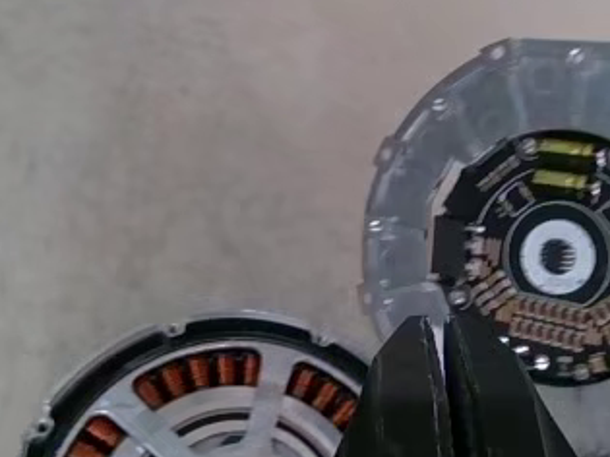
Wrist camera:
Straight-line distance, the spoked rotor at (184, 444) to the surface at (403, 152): 7 cm.
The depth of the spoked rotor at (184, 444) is 15 cm.
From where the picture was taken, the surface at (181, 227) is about 22 cm away.
